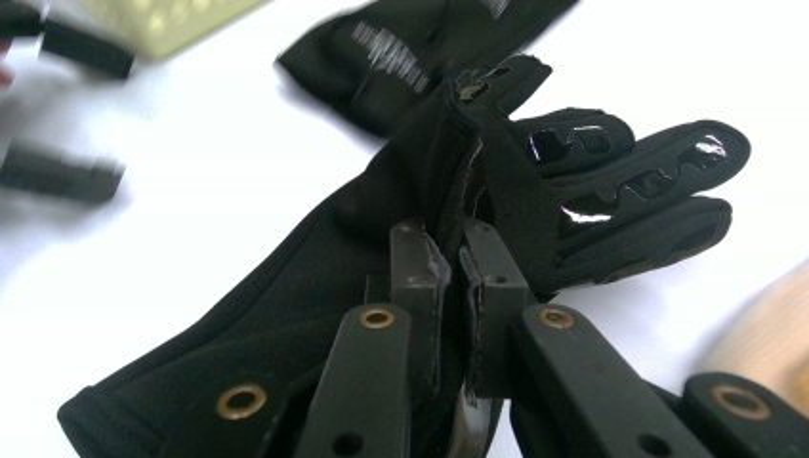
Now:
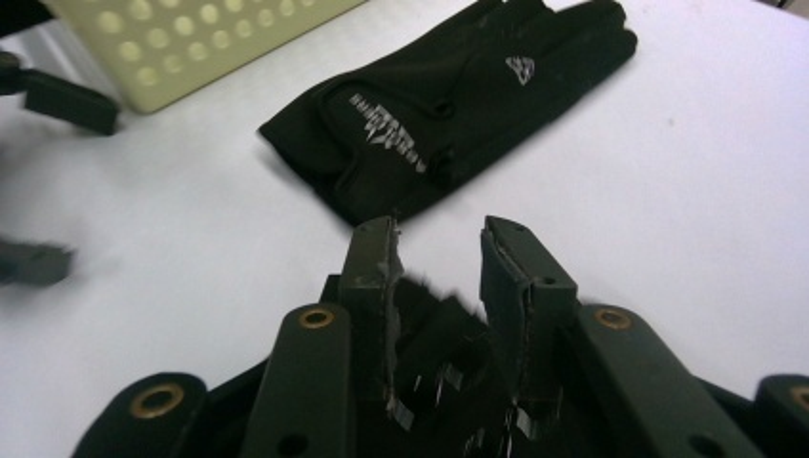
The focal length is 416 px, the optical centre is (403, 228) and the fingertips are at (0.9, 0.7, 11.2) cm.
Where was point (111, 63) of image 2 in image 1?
[126, 13]
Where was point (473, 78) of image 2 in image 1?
[456, 12]
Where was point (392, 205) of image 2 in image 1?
[402, 113]
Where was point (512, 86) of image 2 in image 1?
[489, 18]
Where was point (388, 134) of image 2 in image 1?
[388, 62]
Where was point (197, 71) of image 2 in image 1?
[196, 22]
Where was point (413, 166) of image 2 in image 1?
[411, 88]
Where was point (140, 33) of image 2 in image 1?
out of view
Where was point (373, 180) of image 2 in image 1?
[382, 95]
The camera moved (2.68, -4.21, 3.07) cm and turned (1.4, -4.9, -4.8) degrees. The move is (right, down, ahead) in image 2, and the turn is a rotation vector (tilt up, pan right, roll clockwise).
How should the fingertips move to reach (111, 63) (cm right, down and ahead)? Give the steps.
Same point in image 1: (126, 13)
Lens distortion: small
With the camera's turn undone = (126, 13) rotated by (-1.4, 4.9, 4.8) degrees = (195, 16)
Disparity in x = 195 - 111 = 84 px
Pixels from centre = 195 - 403 = -208 px
Depth = (focal length × move right - pixels from centre × move ahead) / disparity = (416 × 2.68 - (-208) × 3.07) / 84 = (1114.88 - (-638.56)) / 84 = 1753.44 / 84 = 20.9 cm
Right of the camera ≈ -14.9 cm
Down from the camera ≈ -8.3 cm
From the fingertips = (right, down, depth) - fingertips = (-14.9, -8.3, 20.9) - (0.9, 0.7, 11.2) = (-15.8, -9.0, 9.7) cm
Between the fingers? no
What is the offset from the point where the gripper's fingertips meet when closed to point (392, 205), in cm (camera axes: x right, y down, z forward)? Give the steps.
Same point in image 1: (402, 113)
Lens distortion: small
With the camera's turn undone = (402, 113) rotated by (-1.4, 4.9, 4.8) degrees = (447, 125)
Disparity in y = 125 - 205 = -80 px
Pixels from centre = 125 - 228 = -103 px
Depth = (focal length × move down - pixels from centre × move ahead) / disparity = (416 × (-4.21) - (-103) × 3.07) / (-80) = (-1751.36 - (-316.21)) / (-80) = -1435.15 / (-80) = 17.9 cm
Right of the camera = (x - centre x) × depth / focal length = (392 - 403) × 17.9 / 416 = -0.5 cm
Down from the camera = (y - centre y) × depth / focal length = (205 - 228) × 17.9 / 416 = -1.0 cm
From the fingertips = (right, down, depth) - fingertips = (-0.5, -1.0, 17.9) - (0.9, 0.7, 11.2) = (-1.4, -1.7, 6.7) cm
Between the fingers? no
